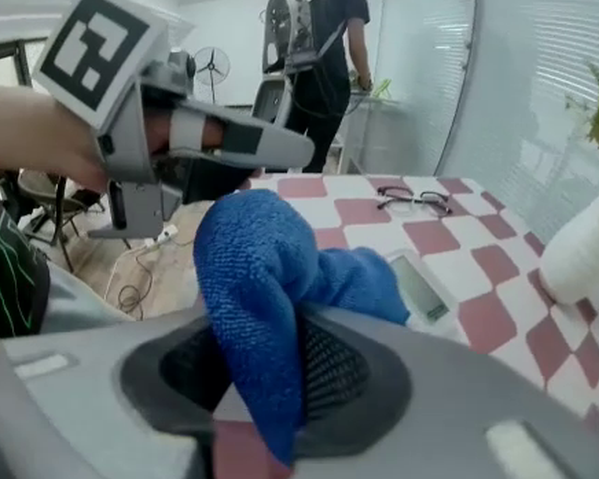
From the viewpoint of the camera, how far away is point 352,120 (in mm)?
1508

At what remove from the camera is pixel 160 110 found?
8.6 centimetres

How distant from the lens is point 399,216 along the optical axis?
31.6 cm

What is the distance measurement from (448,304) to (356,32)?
1.132 meters

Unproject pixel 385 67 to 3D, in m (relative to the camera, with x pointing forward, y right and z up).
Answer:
(1.314, 0.767, 1.369)

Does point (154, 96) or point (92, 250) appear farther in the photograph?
point (92, 250)

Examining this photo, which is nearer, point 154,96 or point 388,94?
point 154,96

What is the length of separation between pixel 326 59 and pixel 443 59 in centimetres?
68.2

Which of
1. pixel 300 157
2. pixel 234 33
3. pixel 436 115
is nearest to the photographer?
pixel 300 157

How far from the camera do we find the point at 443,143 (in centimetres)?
94.6

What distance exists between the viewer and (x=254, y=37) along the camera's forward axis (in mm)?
2639

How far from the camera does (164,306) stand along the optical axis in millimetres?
1018

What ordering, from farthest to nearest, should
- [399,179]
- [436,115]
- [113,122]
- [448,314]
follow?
1. [436,115]
2. [399,179]
3. [448,314]
4. [113,122]

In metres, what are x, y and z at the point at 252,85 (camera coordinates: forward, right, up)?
(3.303, -0.879, 3.023)

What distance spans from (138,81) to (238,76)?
4.501 m

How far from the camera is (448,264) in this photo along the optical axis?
252 mm

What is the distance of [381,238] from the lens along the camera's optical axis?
279 mm

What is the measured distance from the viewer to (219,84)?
321.6 centimetres

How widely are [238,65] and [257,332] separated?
458.3 centimetres

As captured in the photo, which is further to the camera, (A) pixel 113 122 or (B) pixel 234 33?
(B) pixel 234 33

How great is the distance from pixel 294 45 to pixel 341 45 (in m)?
0.238

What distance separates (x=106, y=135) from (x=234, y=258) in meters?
0.096

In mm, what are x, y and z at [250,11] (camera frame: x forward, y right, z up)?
(2276, -745, 4042)
